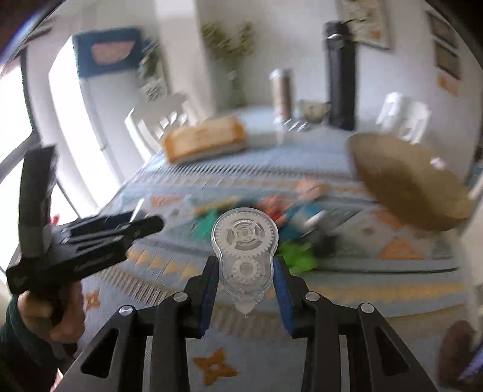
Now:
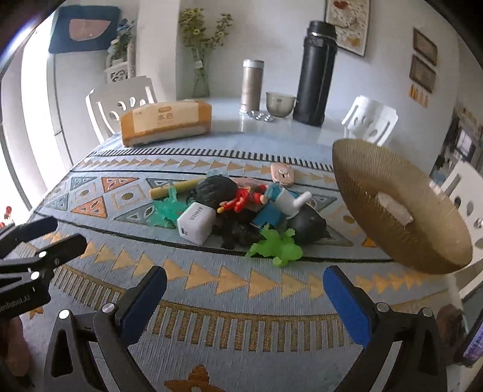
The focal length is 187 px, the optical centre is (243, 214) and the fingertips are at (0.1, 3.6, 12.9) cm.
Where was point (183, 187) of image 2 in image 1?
[222, 205]
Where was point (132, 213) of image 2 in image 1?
[179, 228]
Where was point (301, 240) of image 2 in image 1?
[316, 253]
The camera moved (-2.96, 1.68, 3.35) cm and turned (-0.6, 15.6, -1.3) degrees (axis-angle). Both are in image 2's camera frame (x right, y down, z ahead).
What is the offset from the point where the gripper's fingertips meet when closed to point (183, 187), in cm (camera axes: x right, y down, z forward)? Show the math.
Same point in image 1: (222, 205)
Lens distortion: too large to triangulate
Depth ~ 21.5 cm
Right of the camera ~ -7.2 cm
Down from the camera ~ -3.3 cm
Offset = (right, down, depth) - fingertips = (-7.2, -3.3, 21.5) - (0.1, 3.6, 12.9) = (-7.3, -6.9, 8.6) cm
Between the fingers? no
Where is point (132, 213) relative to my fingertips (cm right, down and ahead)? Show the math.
Same point in image 1: (179, 228)
Lens distortion: too large to triangulate
Depth ~ 19.6 cm
Right of the camera ~ -13.4 cm
Down from the camera ~ -0.1 cm
Offset = (right, down, depth) - fingertips = (-13.4, -0.1, 19.6) - (0.1, 3.6, 12.9) = (-13.5, -3.7, 6.7) cm
Between the fingers? no
